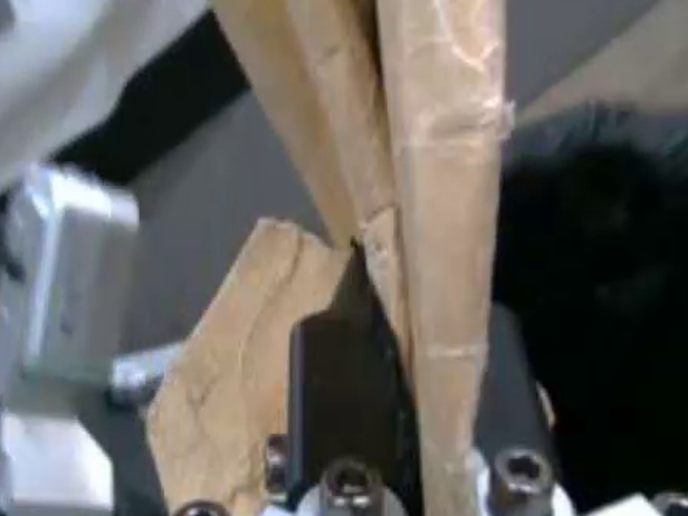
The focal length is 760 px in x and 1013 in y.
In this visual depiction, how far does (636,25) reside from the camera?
976 mm

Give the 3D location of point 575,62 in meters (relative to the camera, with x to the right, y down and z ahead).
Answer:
(0.285, -0.180, 0.949)

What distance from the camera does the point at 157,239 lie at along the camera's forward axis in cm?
77.7

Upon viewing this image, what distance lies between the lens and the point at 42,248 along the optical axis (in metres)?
0.211

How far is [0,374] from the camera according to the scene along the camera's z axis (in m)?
0.218

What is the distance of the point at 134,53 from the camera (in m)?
0.617

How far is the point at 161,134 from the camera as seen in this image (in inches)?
28.40

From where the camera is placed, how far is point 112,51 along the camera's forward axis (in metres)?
0.596

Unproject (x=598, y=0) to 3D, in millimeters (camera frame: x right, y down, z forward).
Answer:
(307, -232, 930)

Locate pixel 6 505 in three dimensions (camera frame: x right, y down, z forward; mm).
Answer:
(-94, 52, 204)

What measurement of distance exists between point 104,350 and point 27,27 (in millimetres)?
371

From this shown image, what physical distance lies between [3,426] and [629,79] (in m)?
0.851

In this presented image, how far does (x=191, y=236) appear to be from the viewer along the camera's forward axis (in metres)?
0.798

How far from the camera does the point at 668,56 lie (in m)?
0.924
